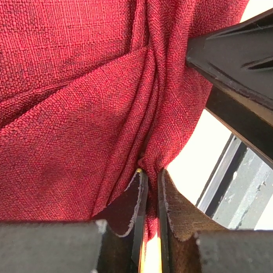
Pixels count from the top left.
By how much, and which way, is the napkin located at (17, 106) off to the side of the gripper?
5.4 centimetres left or so.
